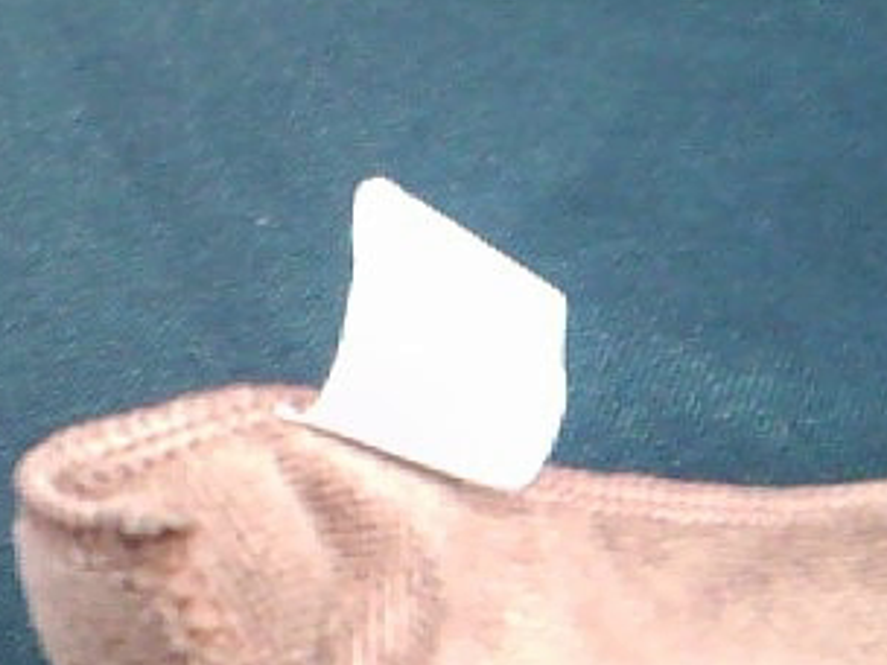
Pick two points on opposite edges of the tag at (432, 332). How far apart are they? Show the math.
Physical span ~ 4.5 cm
Edge pixels: (345, 307), (564, 370)
Span in the image = sqrt((564 - 345)**2 + (370 - 307)**2) = 228 px
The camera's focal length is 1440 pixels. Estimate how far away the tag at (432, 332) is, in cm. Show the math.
Depth = focal length * physical span / span in the image = 1440 * 4.5 / 228 = 28.4 cm
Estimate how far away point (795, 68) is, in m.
0.348
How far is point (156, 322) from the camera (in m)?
0.291
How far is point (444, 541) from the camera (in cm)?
23.1
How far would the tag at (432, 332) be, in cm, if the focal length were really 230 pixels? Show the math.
Depth = focal length * physical span / span in the image = 230 * 4.5 / 228 = 4.5 cm
